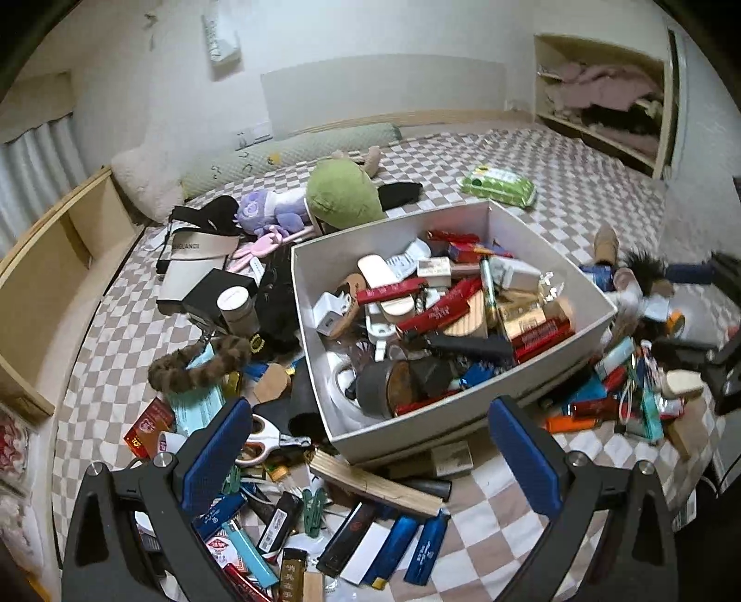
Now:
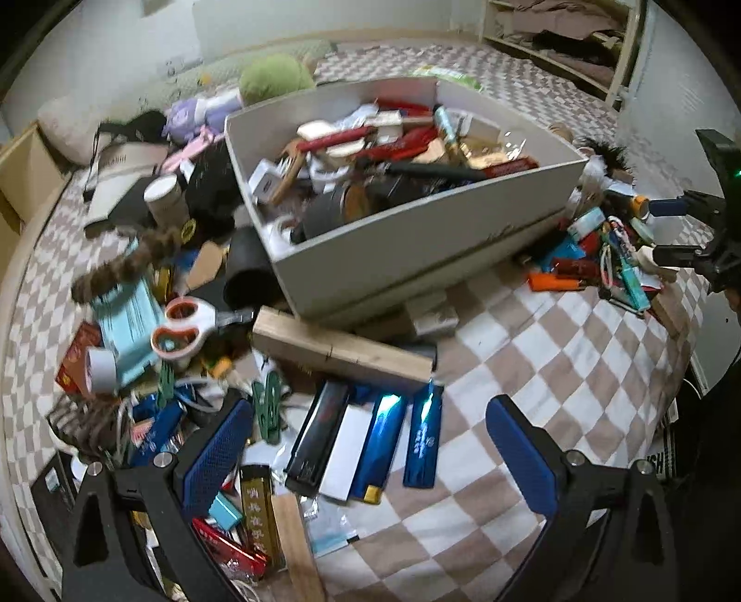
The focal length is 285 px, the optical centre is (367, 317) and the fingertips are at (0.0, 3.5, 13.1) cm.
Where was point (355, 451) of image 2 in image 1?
[372, 553]
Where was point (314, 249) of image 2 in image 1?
[360, 435]
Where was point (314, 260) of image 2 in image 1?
[359, 439]
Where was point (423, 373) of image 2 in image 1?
[433, 509]
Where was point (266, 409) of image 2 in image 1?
[311, 513]
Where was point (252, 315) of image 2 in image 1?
[309, 443]
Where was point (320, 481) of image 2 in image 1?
[342, 570]
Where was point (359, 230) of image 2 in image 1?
[394, 423]
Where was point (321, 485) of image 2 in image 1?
[342, 572]
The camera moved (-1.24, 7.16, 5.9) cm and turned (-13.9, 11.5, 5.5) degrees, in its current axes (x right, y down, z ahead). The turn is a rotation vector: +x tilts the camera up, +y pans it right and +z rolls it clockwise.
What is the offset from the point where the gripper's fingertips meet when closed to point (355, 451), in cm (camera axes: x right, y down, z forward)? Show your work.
Match in image 1: (372, 553)
Lens distortion: too large to triangulate
Depth: about 17.6 cm
Right of the camera: about -0.8 cm
Down from the camera: about 9.0 cm
From the fingertips = (right, down, depth) - fingertips = (-0.8, 9.0, 17.6) - (0.0, 3.5, 13.1) = (-0.8, 5.5, 4.5) cm
Between the fingers? no
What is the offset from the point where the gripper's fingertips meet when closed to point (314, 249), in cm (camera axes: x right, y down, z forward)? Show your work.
Match in image 1: (360, 435)
Lens distortion: too large to triangulate
Depth: about 13.9 cm
Right of the camera = (x - centre x) * depth / focal length = (314 - 367) * 13.9 / 285 = -2.6 cm
Down from the camera = (y - centre y) * depth / focal length = (249 - 317) * 13.9 / 285 = -3.3 cm
From the fingertips = (right, down, depth) - fingertips = (-2.6, -3.3, 13.9) - (0.0, 3.5, 13.1) = (-2.6, -6.8, 0.8) cm
Between the fingers? no
